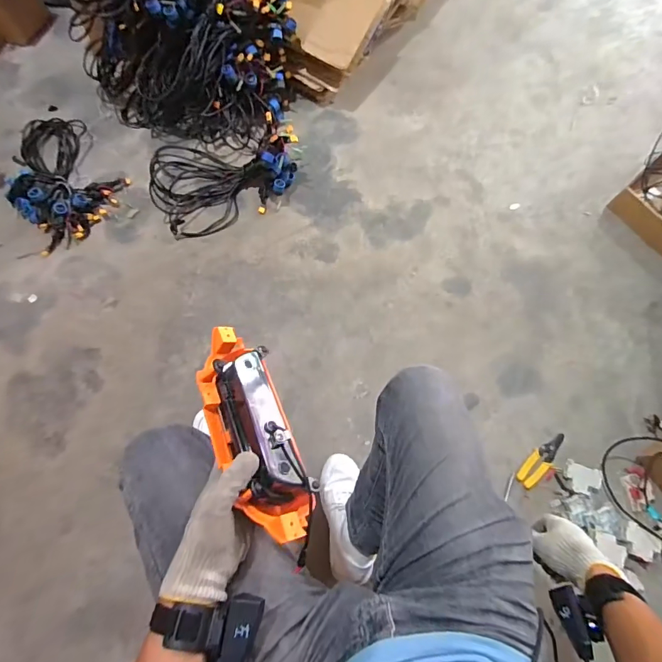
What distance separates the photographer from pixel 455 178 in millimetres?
1187

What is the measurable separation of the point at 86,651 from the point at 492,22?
2078 millimetres

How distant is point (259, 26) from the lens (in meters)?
1.070

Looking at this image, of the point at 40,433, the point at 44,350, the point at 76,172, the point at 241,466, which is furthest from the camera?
the point at 76,172

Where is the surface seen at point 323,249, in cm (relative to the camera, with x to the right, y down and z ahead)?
(-2.2, -22.4, 111.2)

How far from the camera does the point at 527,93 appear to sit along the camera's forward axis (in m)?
1.233

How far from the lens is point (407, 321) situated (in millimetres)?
1046

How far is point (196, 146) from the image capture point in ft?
3.895

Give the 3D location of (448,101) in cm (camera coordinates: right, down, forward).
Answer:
(36.2, -70.6, 124.8)

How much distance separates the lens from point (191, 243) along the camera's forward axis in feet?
3.618

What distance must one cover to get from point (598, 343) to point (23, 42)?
6.662ft

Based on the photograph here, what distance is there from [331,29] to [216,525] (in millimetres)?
1309

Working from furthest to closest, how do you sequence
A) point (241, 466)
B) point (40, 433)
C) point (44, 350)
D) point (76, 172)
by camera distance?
point (76, 172) > point (44, 350) > point (40, 433) > point (241, 466)

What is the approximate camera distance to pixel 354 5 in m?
1.164

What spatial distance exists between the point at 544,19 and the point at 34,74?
1719 millimetres

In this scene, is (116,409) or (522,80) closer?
(116,409)

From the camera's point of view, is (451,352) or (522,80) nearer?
(451,352)

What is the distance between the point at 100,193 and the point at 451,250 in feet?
3.243

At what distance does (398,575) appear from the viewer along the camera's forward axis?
505mm

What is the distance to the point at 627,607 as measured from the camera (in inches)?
17.52

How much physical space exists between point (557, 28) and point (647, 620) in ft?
5.535

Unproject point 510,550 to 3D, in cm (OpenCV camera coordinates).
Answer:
(21.6, 26.4, 48.8)

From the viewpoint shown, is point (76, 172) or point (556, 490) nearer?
point (556, 490)
